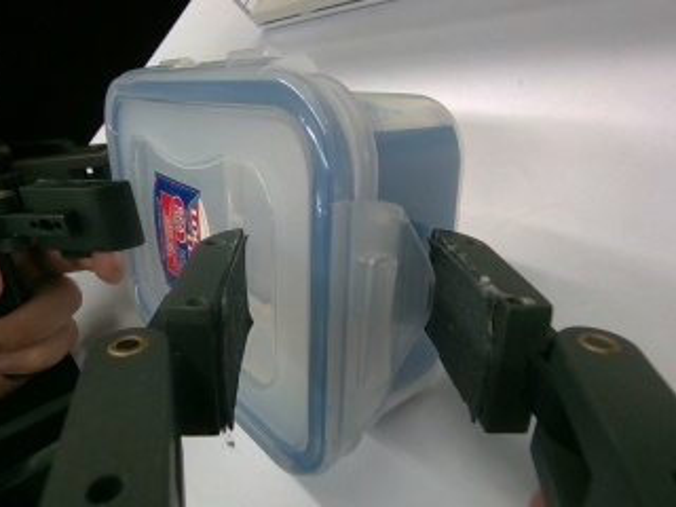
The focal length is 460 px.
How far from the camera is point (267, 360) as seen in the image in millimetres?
107

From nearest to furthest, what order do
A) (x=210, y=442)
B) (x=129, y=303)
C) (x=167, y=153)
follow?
(x=167, y=153), (x=210, y=442), (x=129, y=303)

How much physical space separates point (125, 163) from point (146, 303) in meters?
0.060

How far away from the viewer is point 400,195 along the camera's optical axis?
0.099 metres

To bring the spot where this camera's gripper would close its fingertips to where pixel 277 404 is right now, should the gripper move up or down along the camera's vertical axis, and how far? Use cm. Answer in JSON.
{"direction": "down", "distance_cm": 2.7}

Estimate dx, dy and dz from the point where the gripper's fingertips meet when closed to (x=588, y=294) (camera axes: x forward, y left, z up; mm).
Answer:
(10, -63, -2)

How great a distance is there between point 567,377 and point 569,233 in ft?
0.253

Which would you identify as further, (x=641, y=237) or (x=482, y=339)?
(x=641, y=237)

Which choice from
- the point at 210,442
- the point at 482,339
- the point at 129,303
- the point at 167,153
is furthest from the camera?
the point at 129,303

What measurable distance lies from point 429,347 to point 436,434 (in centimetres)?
2.8

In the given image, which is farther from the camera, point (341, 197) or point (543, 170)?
point (543, 170)

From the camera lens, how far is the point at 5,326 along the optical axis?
0.196 metres

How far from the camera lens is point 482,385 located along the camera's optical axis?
80 mm

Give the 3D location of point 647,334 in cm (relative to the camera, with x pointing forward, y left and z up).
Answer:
(11.1, -7.2, -1.9)

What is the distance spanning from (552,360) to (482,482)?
60 millimetres

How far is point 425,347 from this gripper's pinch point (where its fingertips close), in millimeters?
27

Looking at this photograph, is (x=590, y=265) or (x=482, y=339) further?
(x=590, y=265)

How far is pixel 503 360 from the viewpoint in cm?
7.7

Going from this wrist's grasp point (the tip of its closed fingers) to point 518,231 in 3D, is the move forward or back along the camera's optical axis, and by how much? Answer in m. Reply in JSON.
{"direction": "forward", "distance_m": 0.030}

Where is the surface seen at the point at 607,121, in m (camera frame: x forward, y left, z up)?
(0.142, -0.080, 0.040)

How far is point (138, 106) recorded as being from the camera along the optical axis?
0.509 feet

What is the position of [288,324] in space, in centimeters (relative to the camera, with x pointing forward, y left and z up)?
(9.6, 1.1, -1.5)

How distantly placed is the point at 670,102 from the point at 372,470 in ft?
0.441

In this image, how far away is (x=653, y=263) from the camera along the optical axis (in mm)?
117

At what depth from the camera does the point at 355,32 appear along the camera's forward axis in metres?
0.256

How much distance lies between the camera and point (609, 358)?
0.226 feet

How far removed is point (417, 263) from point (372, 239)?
17 mm
